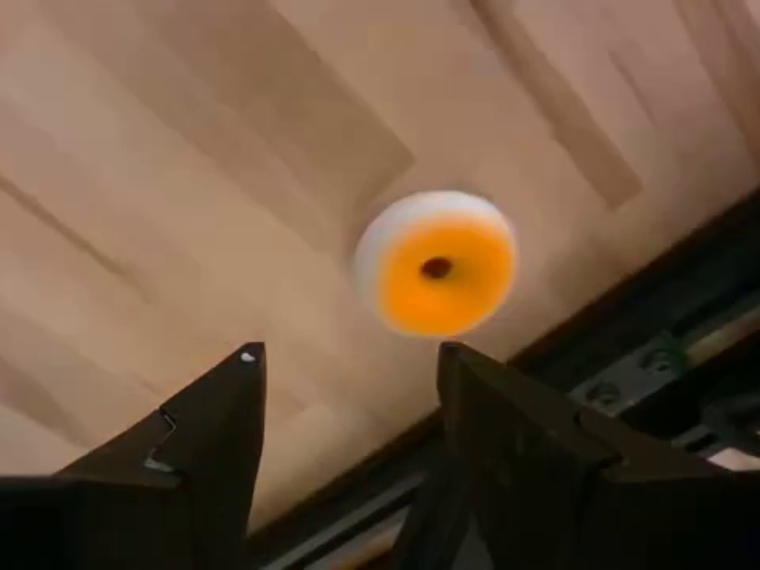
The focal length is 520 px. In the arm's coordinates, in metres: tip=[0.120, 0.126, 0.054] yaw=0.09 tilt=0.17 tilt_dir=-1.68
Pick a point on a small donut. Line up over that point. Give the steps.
Small donut: at (437, 247)
Spot straight below the gripper: (354, 247)
Gap right in the image ≈ 0.023 m
Gap up in the image ≈ 0.003 m
Image right, in the arm's axes = (cos(yaw), sin(yaw)) = (cos(0.09), sin(0.09)) = (0.996, 0.090)
Image up, in the arm's axes = (-sin(yaw), cos(yaw)) = (-0.090, 0.996)
Move = gap right · image right + gap up · image up = 0.023 · (0.996, 0.090) + 0.003 · (-0.090, 0.996) = (0.023, 0.005) m
Goal = tip + move = (0.120, 0.126) + (0.023, 0.005) = (0.143, 0.131) m
Length of the move = √(0.023² + 0.005²) = 0.024 m
Already lined up (within 0.02 m)? 0.024 ≥ 0.02, so no
